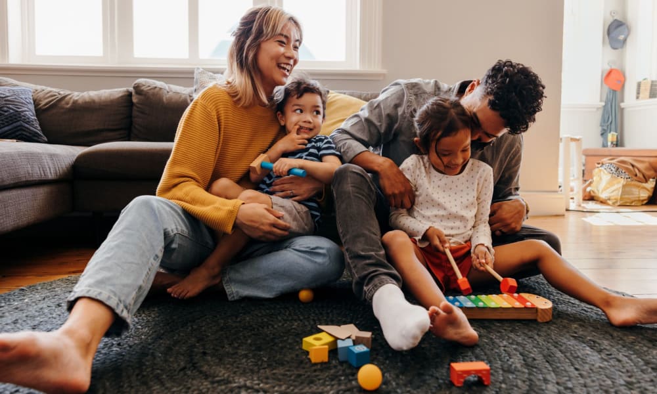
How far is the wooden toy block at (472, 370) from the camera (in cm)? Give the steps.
Endpoints: (449, 374), (490, 373)
Real span: about 6.5 cm
Span in pixels = sqrt((490 - 449)^2 + (374 - 373)^2) = 41 px
Focal length: about 480 px
Distance from the camera = focal length * real span / span in pixels = 480 * 6.5 / 41 = 76.1 cm
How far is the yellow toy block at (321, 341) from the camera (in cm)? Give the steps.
Endpoints: (301, 342), (336, 340)
Real span: about 6.4 cm
Span in pixels = sqrt((336 - 301)^2 + (342 - 340)^2) = 35 px
Distance from the camera = focal length * real span / span in pixels = 480 * 6.4 / 35 = 87.8 cm
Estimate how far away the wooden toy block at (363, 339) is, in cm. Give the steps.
Endpoints: (351, 337), (372, 337)
Real span: about 3.7 cm
Span in pixels = 372 - 351 = 21 px
Distance from the camera = focal length * real span / span in pixels = 480 * 3.7 / 21 = 84.6 cm
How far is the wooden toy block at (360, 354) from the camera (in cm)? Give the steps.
Endpoints: (358, 344), (358, 367)
Real span: about 4.0 cm
Span in pixels = 367 - 344 = 23 px
Distance from the camera = focal length * real span / span in pixels = 480 * 4.0 / 23 = 83.5 cm
